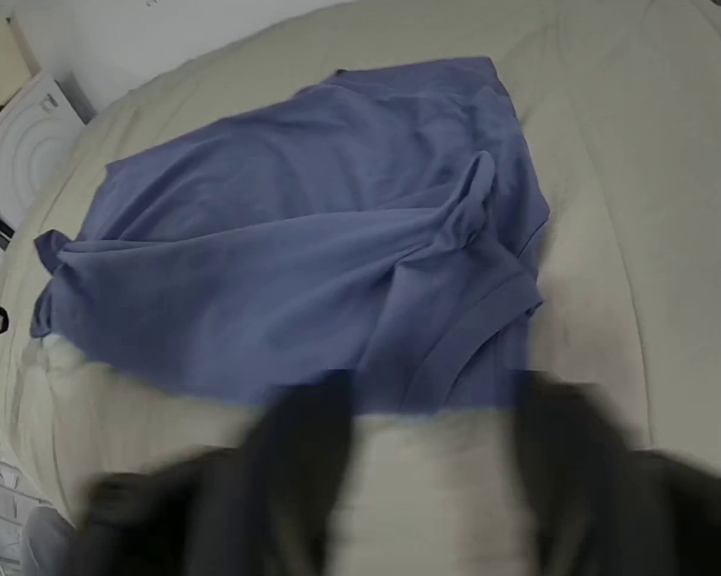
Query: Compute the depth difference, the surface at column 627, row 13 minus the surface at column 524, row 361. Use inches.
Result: Around 4.2 in.
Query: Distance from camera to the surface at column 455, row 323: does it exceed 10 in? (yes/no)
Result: No.
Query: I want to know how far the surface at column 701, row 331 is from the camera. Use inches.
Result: Around 5.1 in.
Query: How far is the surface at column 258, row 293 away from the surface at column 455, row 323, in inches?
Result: Around 5.6 in.
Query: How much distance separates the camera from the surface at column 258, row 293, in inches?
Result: Around 9.8 in.
